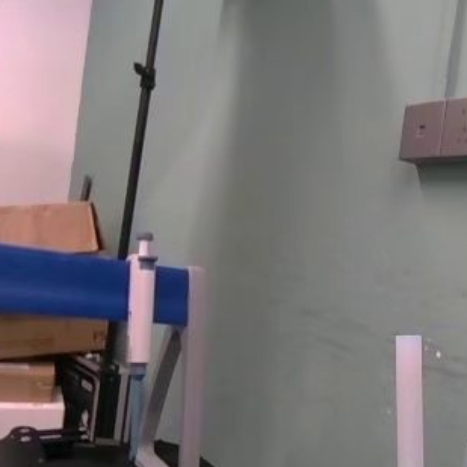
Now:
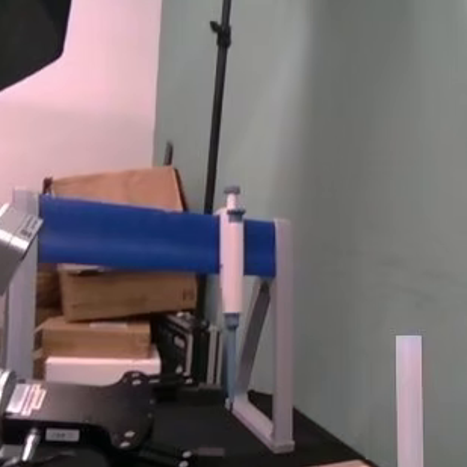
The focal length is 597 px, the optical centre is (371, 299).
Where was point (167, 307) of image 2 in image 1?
[75, 348]
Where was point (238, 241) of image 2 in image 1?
[148, 288]
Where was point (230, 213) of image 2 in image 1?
[141, 260]
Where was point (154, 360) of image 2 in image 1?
[58, 404]
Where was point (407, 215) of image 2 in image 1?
[326, 264]
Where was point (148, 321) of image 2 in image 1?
[54, 362]
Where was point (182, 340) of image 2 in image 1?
[89, 383]
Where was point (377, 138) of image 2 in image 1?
[299, 187]
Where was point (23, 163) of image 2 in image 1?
out of view
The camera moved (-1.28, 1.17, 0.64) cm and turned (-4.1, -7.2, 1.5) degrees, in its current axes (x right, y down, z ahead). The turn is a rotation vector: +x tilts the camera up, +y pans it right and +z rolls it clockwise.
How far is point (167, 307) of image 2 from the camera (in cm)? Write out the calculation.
Match in image 1: (75, 348)
Lens distortion: small
With the camera's turn undone = (75, 348) rotated by (4.1, 7.2, -1.5) degrees = (165, 310)
Disparity in y = 310 - 307 = 3 px, too small to triangulate
Depth by eye ≈ 194.9 cm
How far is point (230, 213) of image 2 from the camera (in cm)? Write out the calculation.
Match in image 1: (141, 260)
Lens distortion: small
With the camera's turn undone = (141, 260) rotated by (4.1, 7.2, -1.5) degrees = (221, 224)
Disparity in y = 224 - 213 = 11 px
Pixels from centre = 224 - 299 = -75 px
Depth = (focal length × move down - pixels from centre × move ahead) / disparity = (597 × 1.17 - (-75) × 0.64) / 11 = (698.49 - (-48)) / 11 = 746.49 / 11 = 67.9 cm
